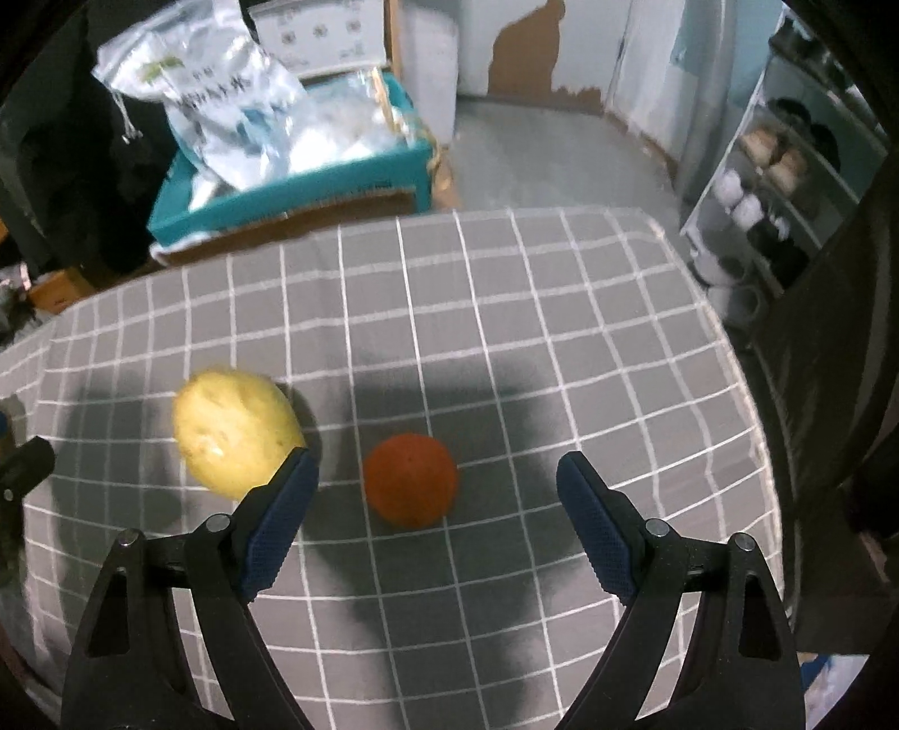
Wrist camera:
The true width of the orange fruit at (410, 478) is 4.3 centimeters.
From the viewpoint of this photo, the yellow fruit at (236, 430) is 13.1 centimeters away.
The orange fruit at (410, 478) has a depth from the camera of 14.2 centimeters.
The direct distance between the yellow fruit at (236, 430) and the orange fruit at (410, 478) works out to 7.9 centimeters.
